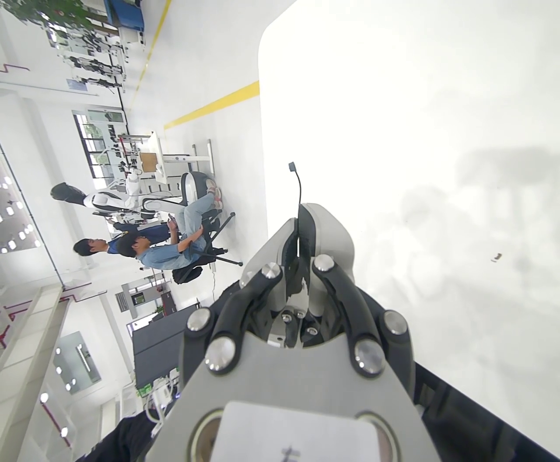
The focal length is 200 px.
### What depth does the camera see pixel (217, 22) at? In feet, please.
6.0 ft

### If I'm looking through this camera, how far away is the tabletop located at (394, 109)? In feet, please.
0.9 ft

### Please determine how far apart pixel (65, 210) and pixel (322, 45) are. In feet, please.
22.5 ft

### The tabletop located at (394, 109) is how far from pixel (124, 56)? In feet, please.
22.8 ft

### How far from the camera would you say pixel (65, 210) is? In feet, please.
14.9 ft

